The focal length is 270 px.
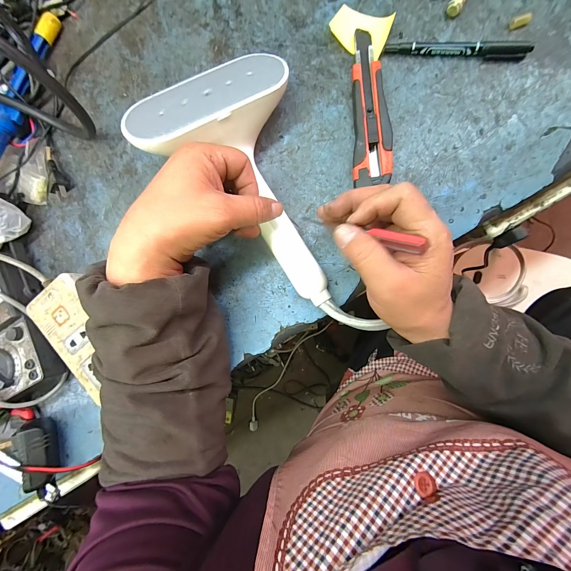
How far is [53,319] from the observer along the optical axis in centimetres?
31.0

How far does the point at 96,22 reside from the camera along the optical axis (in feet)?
1.190

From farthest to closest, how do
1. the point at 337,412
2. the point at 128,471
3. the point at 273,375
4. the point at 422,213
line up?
the point at 273,375 → the point at 337,412 → the point at 128,471 → the point at 422,213

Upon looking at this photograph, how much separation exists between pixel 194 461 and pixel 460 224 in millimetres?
346

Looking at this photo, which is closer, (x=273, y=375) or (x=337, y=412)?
(x=337, y=412)

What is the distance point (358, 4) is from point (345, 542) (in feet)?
1.614

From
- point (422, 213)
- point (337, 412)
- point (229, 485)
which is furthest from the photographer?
point (337, 412)

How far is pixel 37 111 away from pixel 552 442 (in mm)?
654

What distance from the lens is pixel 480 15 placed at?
282 mm

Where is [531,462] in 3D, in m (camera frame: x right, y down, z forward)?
(0.172, 0.124, 0.192)

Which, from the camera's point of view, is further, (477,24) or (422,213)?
(477,24)

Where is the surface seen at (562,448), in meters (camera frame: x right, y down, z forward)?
(0.234, 0.139, 0.233)

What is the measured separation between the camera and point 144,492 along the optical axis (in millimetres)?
232

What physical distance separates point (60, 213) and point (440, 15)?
0.501 m

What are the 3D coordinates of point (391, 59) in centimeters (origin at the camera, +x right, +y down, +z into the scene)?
(11.3, -24.2, 29.4)

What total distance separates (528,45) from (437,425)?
37.7 centimetres

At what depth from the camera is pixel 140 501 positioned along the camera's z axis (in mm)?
225

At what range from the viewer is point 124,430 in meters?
0.232

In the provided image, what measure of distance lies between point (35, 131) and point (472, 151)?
0.528 meters

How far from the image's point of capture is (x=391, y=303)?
21.4 centimetres

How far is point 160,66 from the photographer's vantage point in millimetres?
343

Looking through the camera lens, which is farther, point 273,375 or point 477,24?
point 273,375

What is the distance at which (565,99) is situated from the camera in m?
0.267
